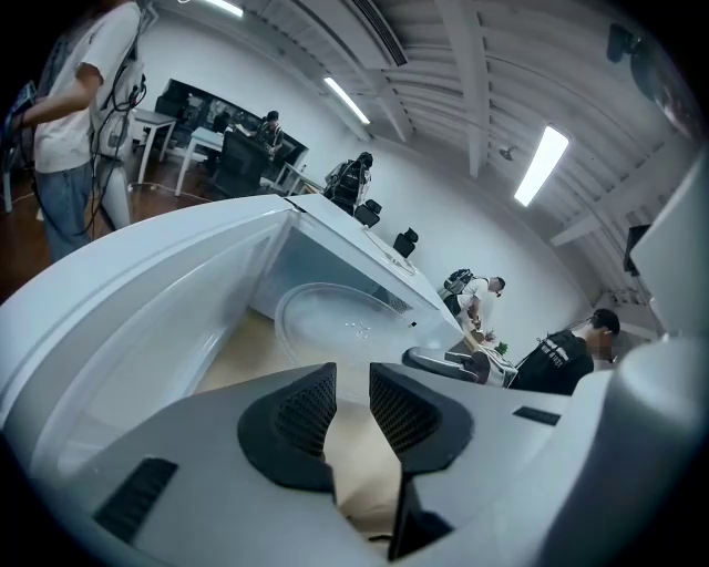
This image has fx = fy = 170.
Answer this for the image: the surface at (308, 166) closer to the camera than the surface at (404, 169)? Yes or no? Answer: no
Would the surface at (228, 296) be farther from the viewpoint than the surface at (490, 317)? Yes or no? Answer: no
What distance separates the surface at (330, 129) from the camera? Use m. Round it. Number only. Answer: 3.1
